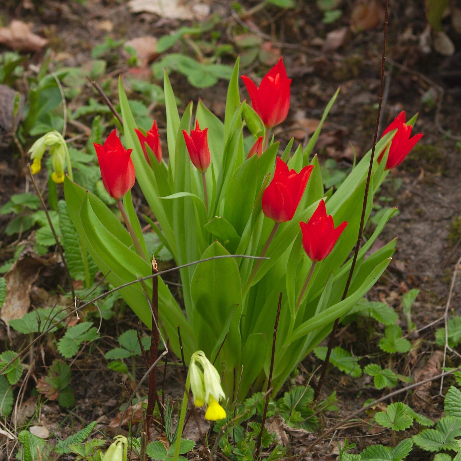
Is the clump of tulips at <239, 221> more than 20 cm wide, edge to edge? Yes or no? Yes
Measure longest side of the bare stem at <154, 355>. About 13.5 cm
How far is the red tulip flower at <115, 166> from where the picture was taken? About 53.6 cm
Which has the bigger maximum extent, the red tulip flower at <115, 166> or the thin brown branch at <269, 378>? The thin brown branch
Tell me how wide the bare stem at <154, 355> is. About 0.5 cm
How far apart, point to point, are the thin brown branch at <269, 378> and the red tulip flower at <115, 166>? About 19.3 cm
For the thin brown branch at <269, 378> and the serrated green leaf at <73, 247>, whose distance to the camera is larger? The serrated green leaf
